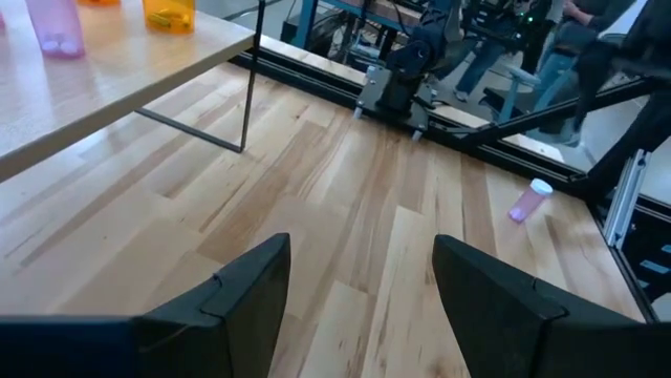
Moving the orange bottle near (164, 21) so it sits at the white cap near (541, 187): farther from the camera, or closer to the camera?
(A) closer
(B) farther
(B)

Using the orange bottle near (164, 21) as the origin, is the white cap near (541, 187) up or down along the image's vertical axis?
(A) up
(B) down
(B)

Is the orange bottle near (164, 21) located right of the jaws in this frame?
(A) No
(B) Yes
(A)

